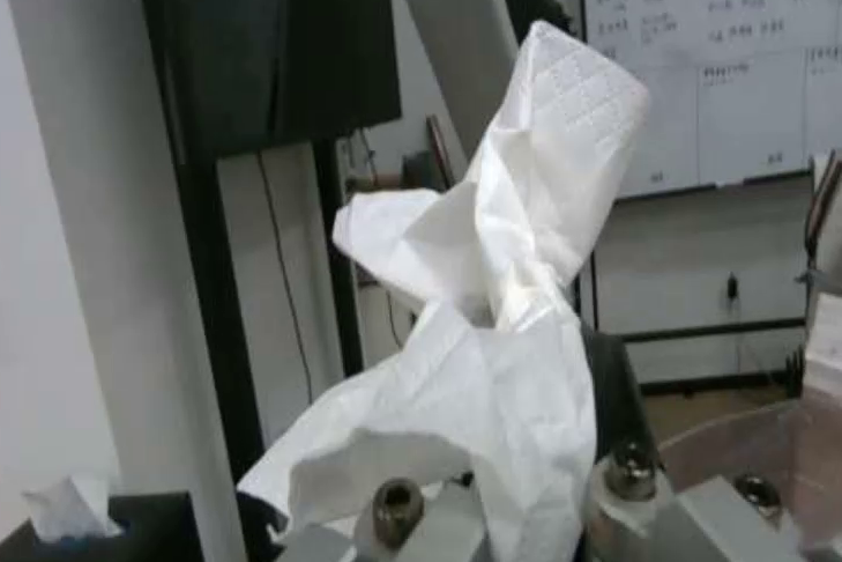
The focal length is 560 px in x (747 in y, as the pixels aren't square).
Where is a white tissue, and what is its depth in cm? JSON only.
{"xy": [67, 509], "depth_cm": 62.7}
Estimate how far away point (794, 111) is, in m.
2.512
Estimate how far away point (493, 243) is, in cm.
12.1
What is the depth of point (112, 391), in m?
0.723
